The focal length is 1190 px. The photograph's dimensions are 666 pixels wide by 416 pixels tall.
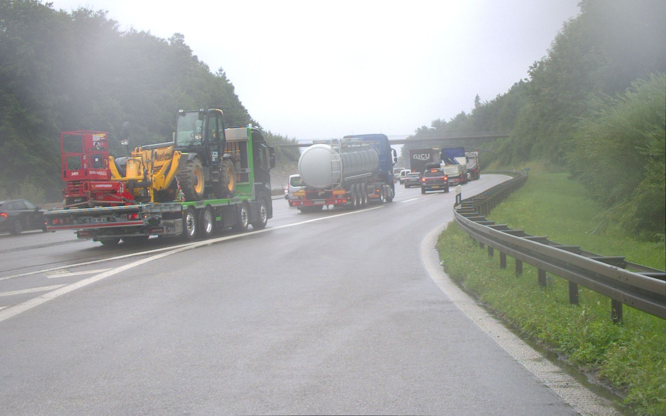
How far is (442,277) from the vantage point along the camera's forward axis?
748 inches

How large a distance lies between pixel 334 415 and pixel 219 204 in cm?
2482

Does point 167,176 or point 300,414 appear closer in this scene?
point 300,414

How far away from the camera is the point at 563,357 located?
1046 centimetres

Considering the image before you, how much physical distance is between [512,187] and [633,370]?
44769 millimetres

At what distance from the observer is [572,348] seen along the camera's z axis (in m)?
10.4

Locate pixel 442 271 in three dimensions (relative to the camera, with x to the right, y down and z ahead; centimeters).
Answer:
(192, 116, 2042)

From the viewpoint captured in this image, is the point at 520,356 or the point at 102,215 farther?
the point at 102,215

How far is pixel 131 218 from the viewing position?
28372 millimetres

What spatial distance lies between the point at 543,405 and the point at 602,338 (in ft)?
6.93

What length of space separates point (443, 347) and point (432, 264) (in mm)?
11009

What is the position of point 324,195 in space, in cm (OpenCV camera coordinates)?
(-30, -40, 5406)

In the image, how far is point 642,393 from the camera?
8220 mm

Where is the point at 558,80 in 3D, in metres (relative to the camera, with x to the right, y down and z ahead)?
(12.30, -6.58, 64.05)

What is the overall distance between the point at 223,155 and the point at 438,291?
1729 centimetres

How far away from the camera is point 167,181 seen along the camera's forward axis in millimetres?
31346

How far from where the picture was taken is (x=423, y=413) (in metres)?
7.86

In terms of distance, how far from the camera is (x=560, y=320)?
36.7 feet

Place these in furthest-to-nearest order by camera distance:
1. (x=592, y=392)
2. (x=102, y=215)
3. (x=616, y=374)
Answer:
(x=102, y=215) → (x=592, y=392) → (x=616, y=374)

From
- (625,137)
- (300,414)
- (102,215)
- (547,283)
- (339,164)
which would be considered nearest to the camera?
(300,414)

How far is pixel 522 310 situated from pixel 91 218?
688 inches

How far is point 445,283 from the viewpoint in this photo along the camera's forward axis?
17960 mm

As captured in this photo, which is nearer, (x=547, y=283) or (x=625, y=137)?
(x=547, y=283)
